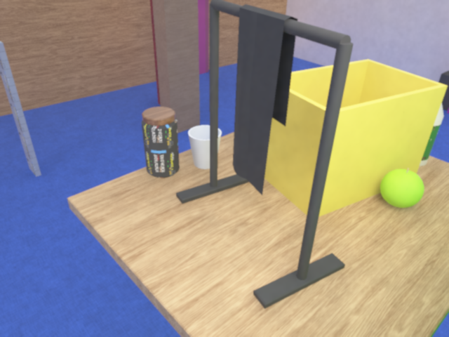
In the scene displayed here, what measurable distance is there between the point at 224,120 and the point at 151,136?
2.406 m

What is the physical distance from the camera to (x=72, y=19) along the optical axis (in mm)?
3159

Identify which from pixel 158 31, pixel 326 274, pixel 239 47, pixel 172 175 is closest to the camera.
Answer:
pixel 239 47

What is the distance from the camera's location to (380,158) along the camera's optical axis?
727mm

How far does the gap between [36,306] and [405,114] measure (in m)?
1.567

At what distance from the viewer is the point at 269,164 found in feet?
2.611

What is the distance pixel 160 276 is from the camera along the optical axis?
1.924ft

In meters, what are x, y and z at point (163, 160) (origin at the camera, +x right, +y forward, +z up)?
(-0.130, 0.793, 0.017)

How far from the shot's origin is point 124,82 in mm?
3712

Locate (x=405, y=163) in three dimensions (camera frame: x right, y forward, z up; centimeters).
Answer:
(38.5, 78.5, 1.0)

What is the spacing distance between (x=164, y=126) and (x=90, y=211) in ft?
0.724

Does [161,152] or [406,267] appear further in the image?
[161,152]

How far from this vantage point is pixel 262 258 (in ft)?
2.043

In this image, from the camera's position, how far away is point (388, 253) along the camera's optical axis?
638 mm

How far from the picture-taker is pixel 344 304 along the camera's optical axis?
548 mm

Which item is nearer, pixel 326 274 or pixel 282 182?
pixel 326 274

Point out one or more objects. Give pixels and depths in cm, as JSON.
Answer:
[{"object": "cup", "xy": [201, 145], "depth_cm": 81.5}]

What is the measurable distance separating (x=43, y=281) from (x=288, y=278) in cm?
145.5
